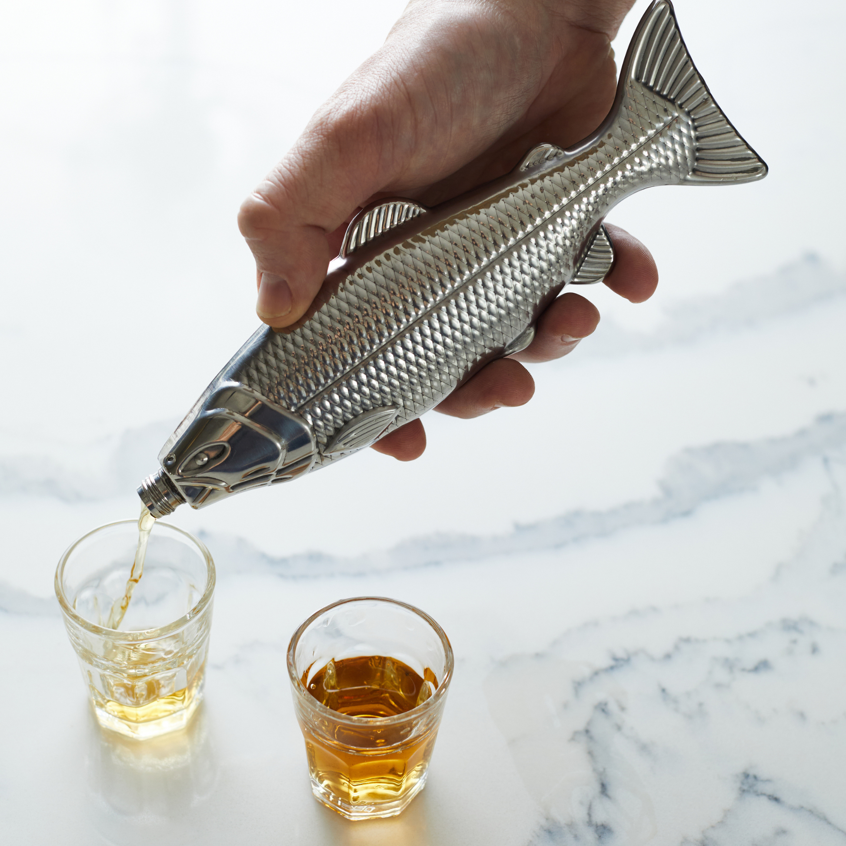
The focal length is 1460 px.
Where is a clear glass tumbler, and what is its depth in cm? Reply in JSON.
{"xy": [359, 696], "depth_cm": 55.2}
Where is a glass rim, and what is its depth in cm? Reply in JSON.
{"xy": [372, 720], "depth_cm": 49.7}
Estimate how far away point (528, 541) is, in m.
0.644
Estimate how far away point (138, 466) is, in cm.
67.7
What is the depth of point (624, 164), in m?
0.592
